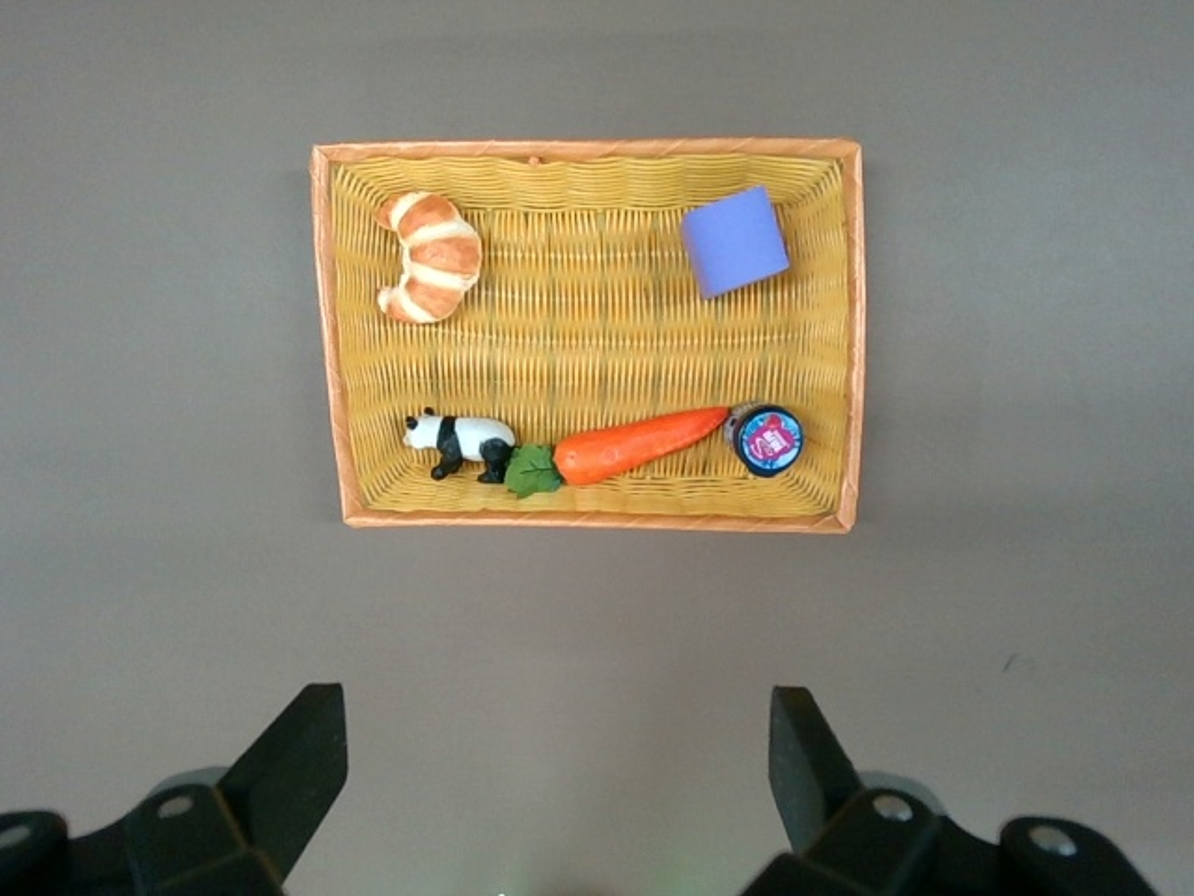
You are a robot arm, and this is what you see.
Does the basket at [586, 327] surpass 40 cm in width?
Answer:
No
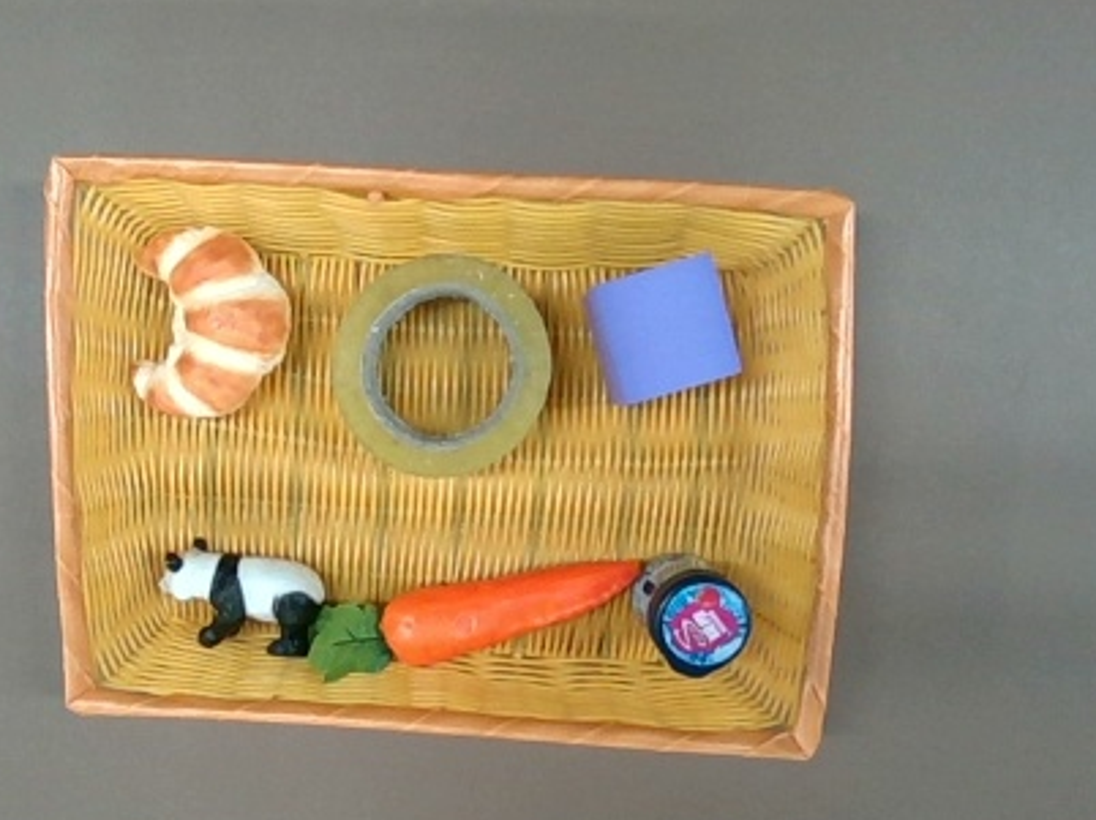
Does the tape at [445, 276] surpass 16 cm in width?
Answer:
No
